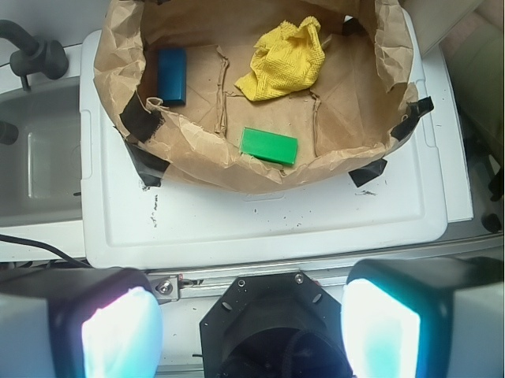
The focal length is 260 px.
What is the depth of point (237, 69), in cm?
29.7
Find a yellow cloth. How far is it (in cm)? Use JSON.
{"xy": [288, 58], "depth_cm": 26.3}
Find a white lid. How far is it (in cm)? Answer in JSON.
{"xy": [259, 224], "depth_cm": 28.3}
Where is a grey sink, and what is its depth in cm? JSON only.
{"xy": [39, 150], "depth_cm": 37.7}
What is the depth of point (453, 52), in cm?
39.7
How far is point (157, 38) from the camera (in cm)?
28.2
